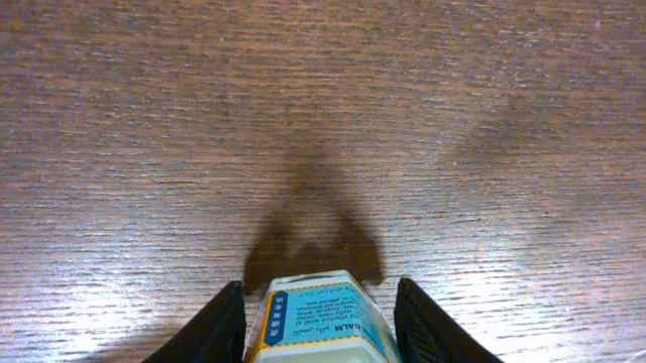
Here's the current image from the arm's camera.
[request] 6 inches: is the spot at 223,278 farther than that from the camera? Answer yes or no.
[reply] No.
[request] Give me the range from the camera to the spot at 485,43. Answer in inches. Leave out the unit.
[reply] 3.5
[request] What depth would a depth sensor at the camera report for the spot at 174,64? Answer in inches. Leave out the unit.
[reply] 3.3
[request] How far is the spot at 605,94 from the spot at 174,64? Answer in inches. Leave out the unit.
[reply] 4.7
